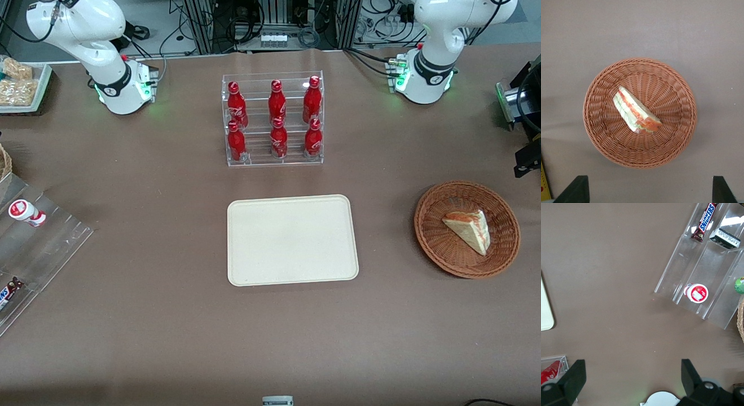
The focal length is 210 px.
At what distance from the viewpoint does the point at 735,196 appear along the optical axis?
0.613 metres

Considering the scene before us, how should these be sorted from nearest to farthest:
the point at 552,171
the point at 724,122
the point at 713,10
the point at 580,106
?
the point at 713,10 → the point at 724,122 → the point at 580,106 → the point at 552,171

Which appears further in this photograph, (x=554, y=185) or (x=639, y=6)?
(x=554, y=185)

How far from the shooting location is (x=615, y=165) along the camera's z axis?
0.638 meters

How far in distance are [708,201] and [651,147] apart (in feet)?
0.835

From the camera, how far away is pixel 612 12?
57.4 centimetres

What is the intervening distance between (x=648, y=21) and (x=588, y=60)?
191 millimetres

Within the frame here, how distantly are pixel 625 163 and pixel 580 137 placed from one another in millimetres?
161

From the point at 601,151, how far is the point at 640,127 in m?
0.154

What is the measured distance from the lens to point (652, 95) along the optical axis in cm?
58.5

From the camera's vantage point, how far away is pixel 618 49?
0.586m

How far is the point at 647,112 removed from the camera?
0.504 metres

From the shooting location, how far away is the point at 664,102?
0.583 m

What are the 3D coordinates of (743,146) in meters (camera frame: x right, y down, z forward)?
(0.297, 0.132, 0.587)

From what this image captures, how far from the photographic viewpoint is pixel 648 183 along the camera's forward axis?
636 mm

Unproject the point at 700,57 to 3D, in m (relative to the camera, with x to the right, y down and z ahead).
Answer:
(0.159, -0.118, 0.564)

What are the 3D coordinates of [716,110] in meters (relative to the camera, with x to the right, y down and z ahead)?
(0.213, 0.025, 0.580)

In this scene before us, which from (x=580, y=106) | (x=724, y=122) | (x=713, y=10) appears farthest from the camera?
(x=580, y=106)

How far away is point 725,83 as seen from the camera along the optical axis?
567 millimetres

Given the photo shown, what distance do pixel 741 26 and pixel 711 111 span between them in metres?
0.242

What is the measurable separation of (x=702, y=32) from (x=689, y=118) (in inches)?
9.10

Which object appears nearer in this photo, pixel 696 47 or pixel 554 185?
pixel 696 47

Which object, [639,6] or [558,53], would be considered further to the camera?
[558,53]
